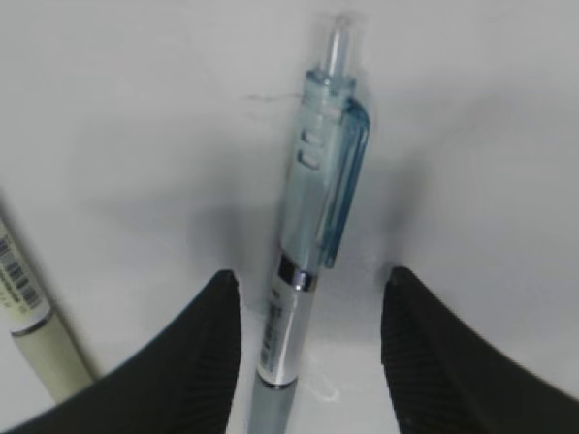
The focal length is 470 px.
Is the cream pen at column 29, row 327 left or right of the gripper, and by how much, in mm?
Maybe 75 millimetres to the left.
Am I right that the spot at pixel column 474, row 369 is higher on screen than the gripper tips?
No.
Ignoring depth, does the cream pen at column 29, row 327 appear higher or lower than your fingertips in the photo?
The cream pen at column 29, row 327 is lower in the photo.
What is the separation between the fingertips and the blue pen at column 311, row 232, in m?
Estimated at 0.017 metres.
